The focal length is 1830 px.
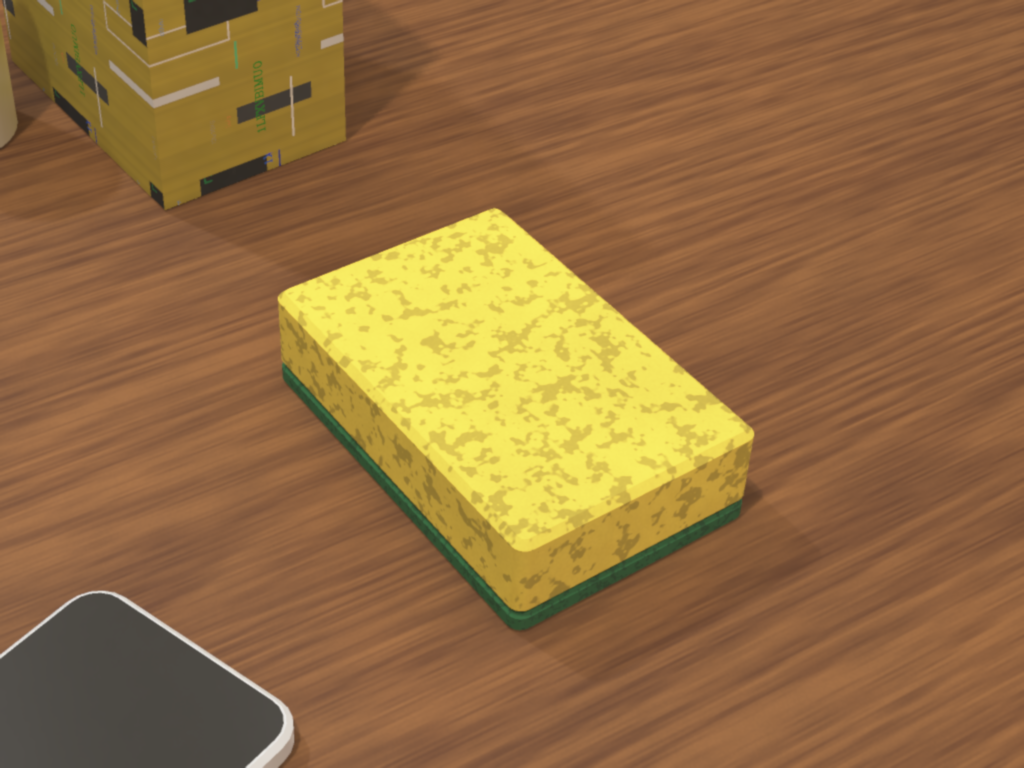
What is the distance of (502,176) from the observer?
1.922 ft

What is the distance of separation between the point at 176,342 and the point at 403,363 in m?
0.084

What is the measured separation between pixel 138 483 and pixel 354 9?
0.246m

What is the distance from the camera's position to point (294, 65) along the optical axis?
564mm

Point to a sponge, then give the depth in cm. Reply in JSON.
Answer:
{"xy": [513, 414], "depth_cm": 45.7}

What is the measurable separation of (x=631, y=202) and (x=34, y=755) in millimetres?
265

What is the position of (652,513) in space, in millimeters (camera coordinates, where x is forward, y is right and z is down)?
(448, 34, 32)

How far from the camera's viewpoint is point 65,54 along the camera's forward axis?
58.0cm

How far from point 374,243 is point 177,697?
0.606ft

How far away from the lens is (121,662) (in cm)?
42.3

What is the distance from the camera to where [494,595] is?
446 mm

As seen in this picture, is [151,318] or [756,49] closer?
[151,318]

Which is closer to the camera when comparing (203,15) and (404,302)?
(404,302)

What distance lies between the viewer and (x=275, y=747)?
40.8cm

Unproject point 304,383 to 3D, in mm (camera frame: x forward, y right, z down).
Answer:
(496, -56, 0)

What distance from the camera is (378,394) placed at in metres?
0.461

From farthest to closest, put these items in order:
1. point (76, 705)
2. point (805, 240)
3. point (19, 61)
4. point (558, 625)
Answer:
1. point (19, 61)
2. point (805, 240)
3. point (558, 625)
4. point (76, 705)

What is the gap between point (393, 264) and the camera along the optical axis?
19.69 inches
